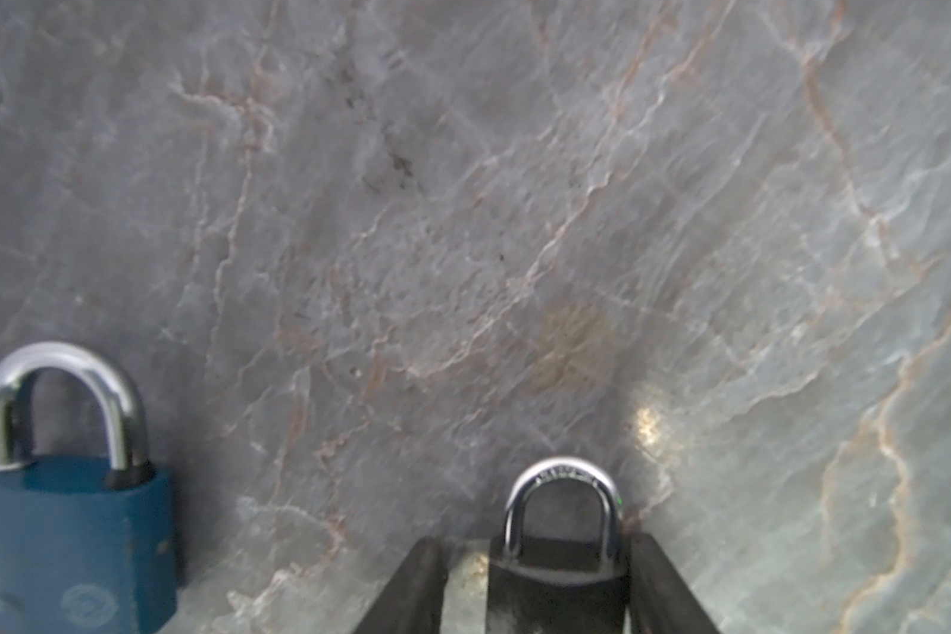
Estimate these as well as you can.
### After a 180-degree roll of the camera about its lens axis, is the blue padlock seen at (75, 551) pictured to the right or left of the small black padlock seen at (551, 620)?
Right.

### To pan the camera from the small black padlock seen at (551, 620) toward the blue padlock seen at (75, 551), which way should it not turn, right or left?
Right.

